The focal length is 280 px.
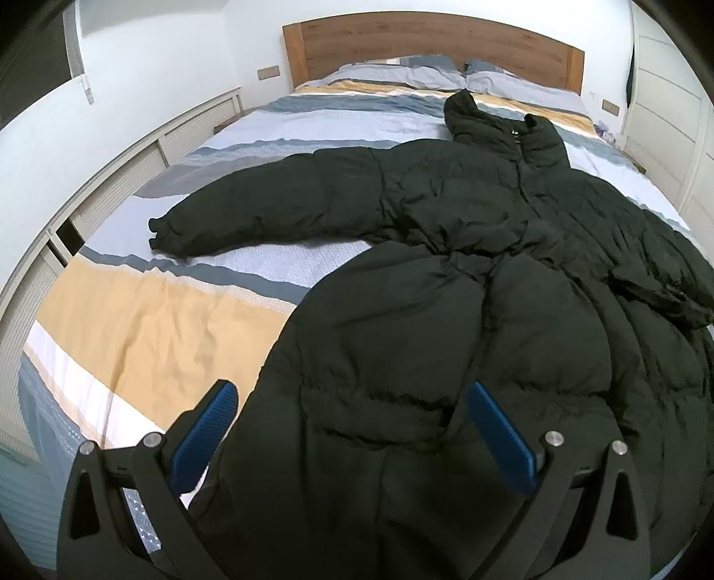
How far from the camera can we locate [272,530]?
0.326 ft

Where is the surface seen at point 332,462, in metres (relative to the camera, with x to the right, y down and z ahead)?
(-0.012, 0.090, 0.134)

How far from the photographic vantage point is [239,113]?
1531 mm

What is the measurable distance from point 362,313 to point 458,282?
0.077 metres

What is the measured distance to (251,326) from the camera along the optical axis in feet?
0.837

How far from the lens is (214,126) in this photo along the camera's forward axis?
4.570ft

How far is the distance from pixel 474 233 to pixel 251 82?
2.090 meters

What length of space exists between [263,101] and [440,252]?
80.70 inches

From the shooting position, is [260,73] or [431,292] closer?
[431,292]

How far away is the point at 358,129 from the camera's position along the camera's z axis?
23.82 inches

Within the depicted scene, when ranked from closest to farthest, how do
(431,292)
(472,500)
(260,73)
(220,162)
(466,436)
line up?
(472,500), (466,436), (431,292), (220,162), (260,73)

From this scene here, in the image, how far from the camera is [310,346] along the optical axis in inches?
7.46

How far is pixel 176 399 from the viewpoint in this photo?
0.215 m

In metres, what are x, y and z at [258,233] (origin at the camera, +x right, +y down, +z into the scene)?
(-0.116, -0.081, 0.315)

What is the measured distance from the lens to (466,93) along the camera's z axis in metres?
0.443

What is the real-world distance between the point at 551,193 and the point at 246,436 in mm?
505

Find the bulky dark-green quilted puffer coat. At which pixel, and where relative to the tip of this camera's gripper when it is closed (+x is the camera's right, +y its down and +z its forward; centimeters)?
(446, 249), offset (8.3, -8.0, 10.3)

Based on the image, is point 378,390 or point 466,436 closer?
point 466,436
